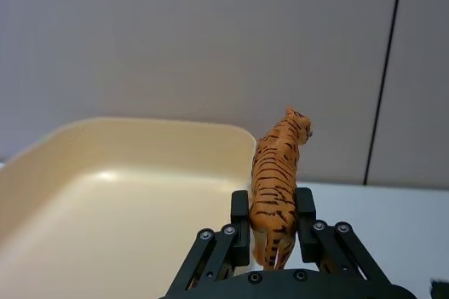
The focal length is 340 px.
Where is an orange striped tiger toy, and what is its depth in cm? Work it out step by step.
Location: (278, 172)
Endpoints: (251, 184), (295, 191)
Span in the image = √((295 − 251)² + (191 − 184)²) = 45 px
Real span ≈ 2.2 cm
Depth = focal length × real span / span in the image = 340 × 2.2 / 45 = 16.6 cm
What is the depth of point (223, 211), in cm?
39.9
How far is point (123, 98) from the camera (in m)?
0.427
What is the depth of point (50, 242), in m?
0.354
